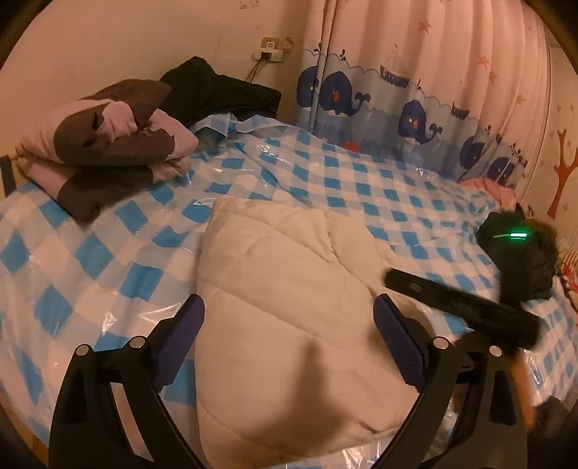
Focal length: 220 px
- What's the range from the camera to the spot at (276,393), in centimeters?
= 11.9
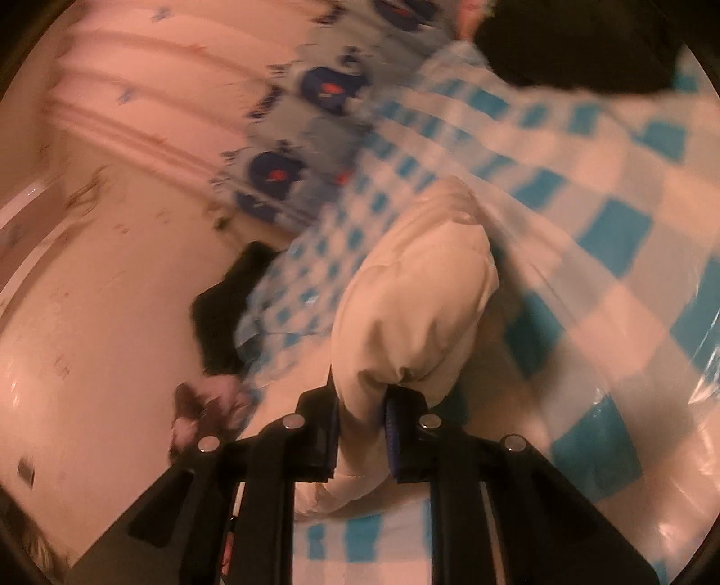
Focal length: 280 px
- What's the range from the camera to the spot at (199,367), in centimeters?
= 101.6
